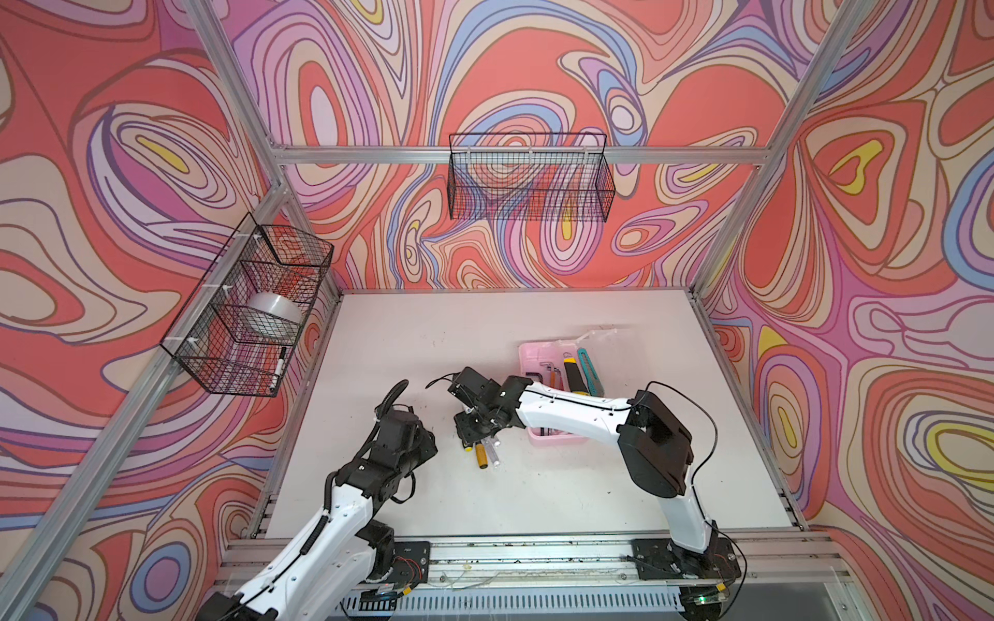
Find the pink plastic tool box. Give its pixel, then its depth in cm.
(549, 363), 103.0 cm
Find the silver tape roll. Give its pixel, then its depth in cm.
(274, 309), 74.5 cm
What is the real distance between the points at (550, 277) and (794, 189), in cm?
65.5
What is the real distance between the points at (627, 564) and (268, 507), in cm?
76.9
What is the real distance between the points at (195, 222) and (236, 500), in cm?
56.5
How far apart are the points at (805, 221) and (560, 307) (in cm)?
66.2
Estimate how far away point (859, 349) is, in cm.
70.3
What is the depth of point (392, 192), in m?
1.023
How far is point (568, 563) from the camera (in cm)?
76.1
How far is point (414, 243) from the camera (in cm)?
114.6
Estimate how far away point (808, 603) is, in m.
0.714
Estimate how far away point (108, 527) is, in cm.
53.6
